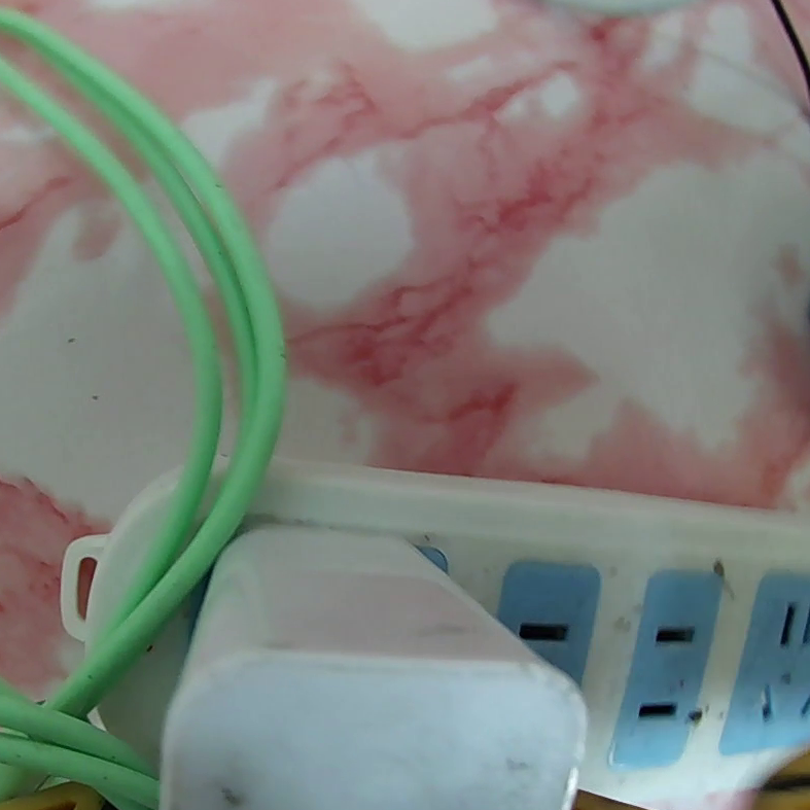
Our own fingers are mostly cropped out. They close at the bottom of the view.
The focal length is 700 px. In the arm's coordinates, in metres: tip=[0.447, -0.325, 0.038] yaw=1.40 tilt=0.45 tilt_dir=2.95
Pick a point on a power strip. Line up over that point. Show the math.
Power strip: at (719, 636)
Going straight down, the gripper lands at: (267, 786)
Error right in the picture ≈ 0.073 m
Error up in the picture ≈ 0.018 m
Picture right, in the arm's axes = (cos(yaw), sin(yaw)) = (cos(1.40), sin(1.40)) = (0.170, 0.985)
Picture up, in the arm's axes = (-sin(yaw), cos(yaw)) = (-0.985, 0.170)
Move = error right * picture right + error up * picture up = 0.073 * (0.170, 0.985) + 0.018 * (-0.985, 0.170) = (-0.005, 0.075) m
Target = tip + move = (0.447, -0.325) + (-0.005, 0.075) = (0.442, -0.250) m
Length of the move = sqrt((-0.005)^2 + 0.075^2) = 0.075 m
Already lined up (within 0.02 m)? 0.075 >= 0.02, so no
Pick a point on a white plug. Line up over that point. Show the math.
White plug: at (362, 735)
Going straight down, the gripper lands at: (267, 786)
Error right in the picture ≈ 0.008 m
Error up in the picture ≈ 0.027 m
Picture right, in the arm's axes = (cos(yaw), sin(yaw)) = (cos(1.40), sin(1.40)) = (0.170, 0.985)
Picture up, in the arm's axes = (-sin(yaw), cos(yaw)) = (-0.985, 0.170)
Move = error right * picture right + error up * picture up = 0.008 * (0.170, 0.985) + 0.027 * (-0.985, 0.170) = (-0.025, 0.012) m
Target = tip + move = (0.447, -0.325) + (-0.025, 0.012) = (0.422, -0.313) m
Length of the move = sqrt((-0.025)^2 + 0.012^2) = 0.028 m
Already lined up (within 0.02 m)? 0.028 >= 0.02, so no
